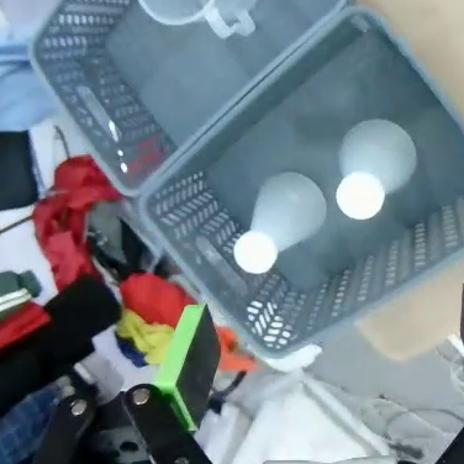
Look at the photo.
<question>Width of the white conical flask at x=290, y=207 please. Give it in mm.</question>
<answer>Best guess: 61 mm.</answer>
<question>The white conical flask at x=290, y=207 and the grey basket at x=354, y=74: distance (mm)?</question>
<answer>About 157 mm.</answer>
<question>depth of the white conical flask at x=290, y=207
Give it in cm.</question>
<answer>About 45.9 cm from the camera.</answer>
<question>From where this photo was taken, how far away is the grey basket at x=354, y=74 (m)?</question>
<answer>That's 0.467 m.</answer>
